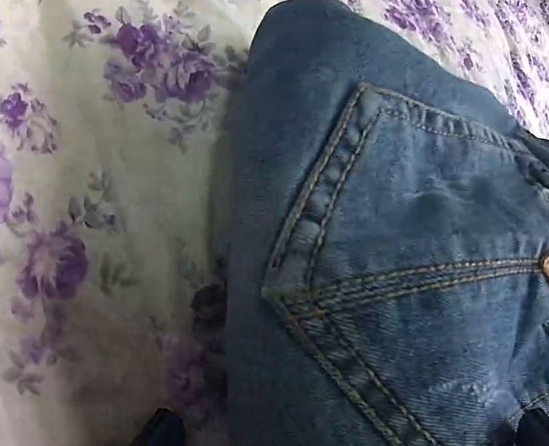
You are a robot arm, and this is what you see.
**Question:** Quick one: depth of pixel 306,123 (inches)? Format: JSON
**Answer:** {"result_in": 3.7}

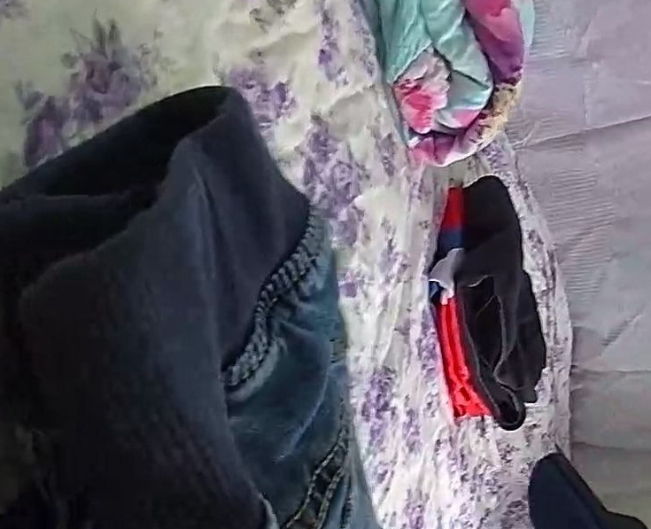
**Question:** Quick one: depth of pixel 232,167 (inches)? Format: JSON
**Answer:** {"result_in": 4.7}

